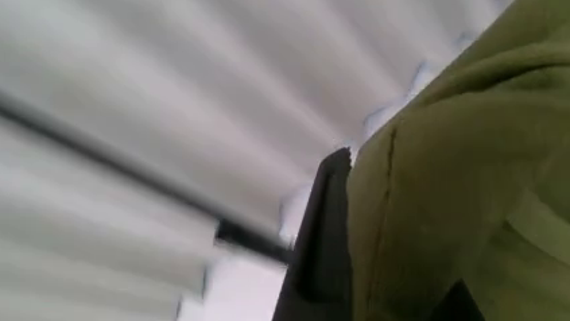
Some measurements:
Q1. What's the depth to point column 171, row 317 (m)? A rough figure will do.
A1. It's 1.62 metres away.

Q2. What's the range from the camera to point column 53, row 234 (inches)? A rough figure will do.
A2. Roughly 49 inches.

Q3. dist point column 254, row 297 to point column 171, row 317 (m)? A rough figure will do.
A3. approx 0.38 metres

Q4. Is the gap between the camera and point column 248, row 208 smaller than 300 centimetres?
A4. yes

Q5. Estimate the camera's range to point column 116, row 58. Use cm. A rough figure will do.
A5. The camera is 102 centimetres from point column 116, row 58.

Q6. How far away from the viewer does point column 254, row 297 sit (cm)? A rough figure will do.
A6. Approximately 144 centimetres.

